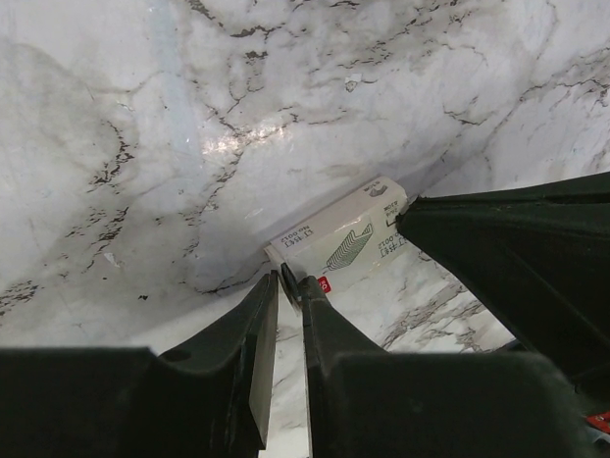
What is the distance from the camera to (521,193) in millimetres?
130

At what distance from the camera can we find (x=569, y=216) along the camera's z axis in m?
0.11

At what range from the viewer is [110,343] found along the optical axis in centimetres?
13.7

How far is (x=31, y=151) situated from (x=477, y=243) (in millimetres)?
140

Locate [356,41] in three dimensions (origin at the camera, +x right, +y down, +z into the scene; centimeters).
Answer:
(1.8, -6.4, 13.2)

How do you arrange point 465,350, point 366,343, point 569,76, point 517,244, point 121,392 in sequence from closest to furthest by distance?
point 121,392, point 366,343, point 517,244, point 569,76, point 465,350

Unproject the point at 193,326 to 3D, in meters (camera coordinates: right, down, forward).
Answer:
(-0.044, 0.038, 0.151)

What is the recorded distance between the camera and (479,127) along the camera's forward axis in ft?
0.59

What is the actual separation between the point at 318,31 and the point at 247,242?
7.7 centimetres

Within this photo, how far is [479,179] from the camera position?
0.642 feet

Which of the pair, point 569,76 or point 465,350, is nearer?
point 569,76

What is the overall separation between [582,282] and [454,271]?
4.1cm

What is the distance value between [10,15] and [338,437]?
0.11 meters

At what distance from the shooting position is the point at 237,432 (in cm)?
7.1

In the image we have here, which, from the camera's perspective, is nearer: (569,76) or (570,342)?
(570,342)

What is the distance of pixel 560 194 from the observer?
12.2cm

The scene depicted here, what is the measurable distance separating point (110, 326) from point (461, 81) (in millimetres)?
168

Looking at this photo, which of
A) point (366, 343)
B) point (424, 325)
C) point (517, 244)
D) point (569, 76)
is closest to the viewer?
point (366, 343)

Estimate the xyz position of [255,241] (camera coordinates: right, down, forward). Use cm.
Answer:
(-1.9, 0.5, 14.8)

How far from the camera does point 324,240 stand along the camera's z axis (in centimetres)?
14.5

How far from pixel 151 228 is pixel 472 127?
5.70 inches

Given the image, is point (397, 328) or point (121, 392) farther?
point (397, 328)

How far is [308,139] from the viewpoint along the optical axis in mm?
140
